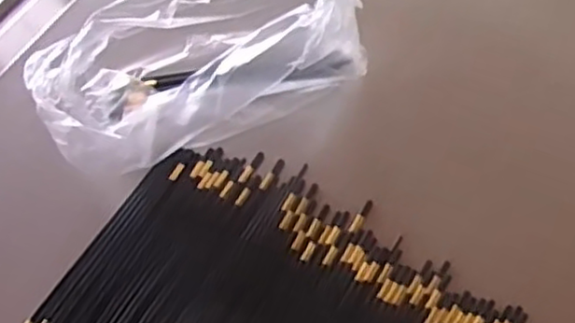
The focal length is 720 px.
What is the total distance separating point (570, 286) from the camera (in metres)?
0.699

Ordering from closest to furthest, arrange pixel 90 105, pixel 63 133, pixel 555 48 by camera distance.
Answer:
pixel 63 133 → pixel 90 105 → pixel 555 48

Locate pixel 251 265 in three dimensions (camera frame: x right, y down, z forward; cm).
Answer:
(-3.6, 10.1, 71.5)

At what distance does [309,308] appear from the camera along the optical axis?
696 millimetres

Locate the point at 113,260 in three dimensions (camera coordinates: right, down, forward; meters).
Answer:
(-0.175, 0.098, 0.727)

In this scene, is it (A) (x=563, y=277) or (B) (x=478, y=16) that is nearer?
(A) (x=563, y=277)

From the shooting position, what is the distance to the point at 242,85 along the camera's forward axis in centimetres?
71.4

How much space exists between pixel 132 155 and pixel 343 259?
0.241 m

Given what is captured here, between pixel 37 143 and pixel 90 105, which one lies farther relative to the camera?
pixel 37 143

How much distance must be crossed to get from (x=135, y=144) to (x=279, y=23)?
0.196m

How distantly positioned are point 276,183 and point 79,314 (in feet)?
0.760

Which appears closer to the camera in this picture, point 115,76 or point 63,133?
point 63,133

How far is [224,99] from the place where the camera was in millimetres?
717

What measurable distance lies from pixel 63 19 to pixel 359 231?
472 millimetres

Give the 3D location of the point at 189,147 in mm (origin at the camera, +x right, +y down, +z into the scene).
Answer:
(-103, -16, 747)

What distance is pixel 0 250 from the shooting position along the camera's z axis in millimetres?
1016

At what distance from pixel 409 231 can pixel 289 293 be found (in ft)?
0.444

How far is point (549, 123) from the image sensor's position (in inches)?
37.07

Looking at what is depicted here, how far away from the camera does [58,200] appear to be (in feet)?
3.412

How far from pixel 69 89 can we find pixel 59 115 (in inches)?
2.37

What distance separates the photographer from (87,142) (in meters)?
0.726

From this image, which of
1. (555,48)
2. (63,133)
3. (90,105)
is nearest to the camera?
(63,133)

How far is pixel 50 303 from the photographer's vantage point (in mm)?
710
